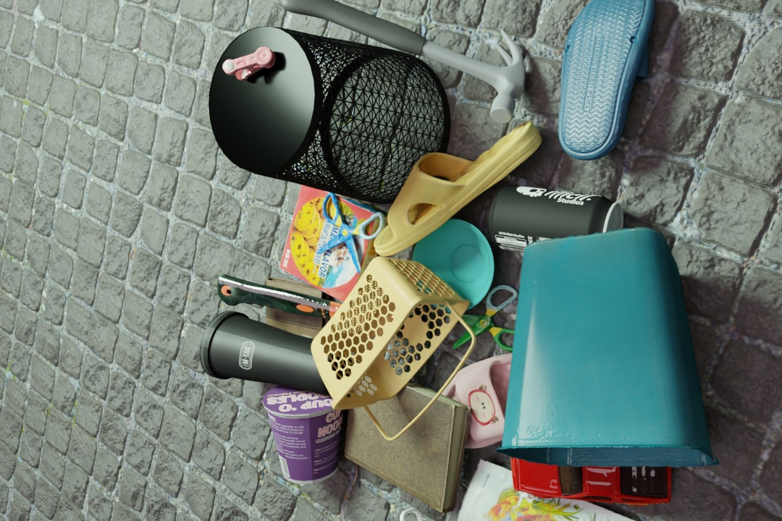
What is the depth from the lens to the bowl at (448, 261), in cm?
88.1
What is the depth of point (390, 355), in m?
0.760
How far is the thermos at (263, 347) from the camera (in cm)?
99.7
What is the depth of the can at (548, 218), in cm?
79.6
